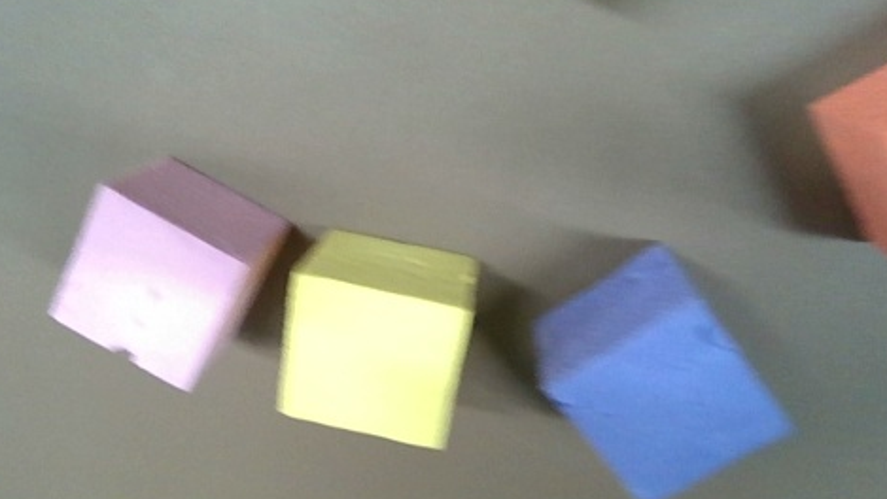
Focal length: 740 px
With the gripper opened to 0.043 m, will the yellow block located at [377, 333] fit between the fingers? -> no
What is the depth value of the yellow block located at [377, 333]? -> 0.263 m
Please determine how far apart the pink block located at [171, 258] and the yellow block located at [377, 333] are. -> 0.080 m
